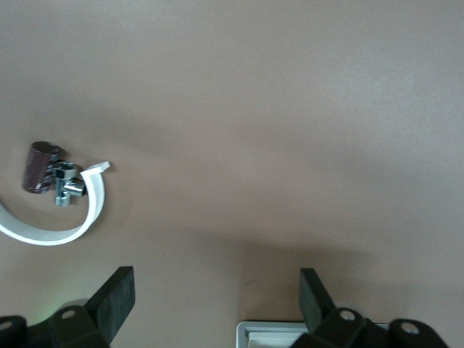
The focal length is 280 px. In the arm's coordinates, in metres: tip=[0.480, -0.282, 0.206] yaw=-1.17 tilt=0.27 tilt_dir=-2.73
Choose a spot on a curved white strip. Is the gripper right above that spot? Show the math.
Curved white strip: pixel (13, 228)
Spot straight below the gripper: (225, 168)
Gap right in the picture ≈ -0.291 m
Gap up in the picture ≈ -0.074 m
Picture right, in the arm's axes = (cos(yaw), sin(yaw)) = (cos(-1.17), sin(-1.17)) = (0.390, -0.921)
Picture up, in the arm's axes = (-sin(yaw), cos(yaw)) = (0.921, 0.390)
Move = gap right × picture right + gap up × picture up = -0.291 × (0.390, -0.921) + (-0.074) × (0.921, 0.390) = (-0.182, 0.239) m
Target = tip + move = (0.480, -0.282) + (-0.182, 0.239) = (0.298, -0.043) m
Length of the move = √((-0.182)² + 0.239²) = 0.300 m
Lined up (within 0.02 m)? 0.300 ≥ 0.02, so no
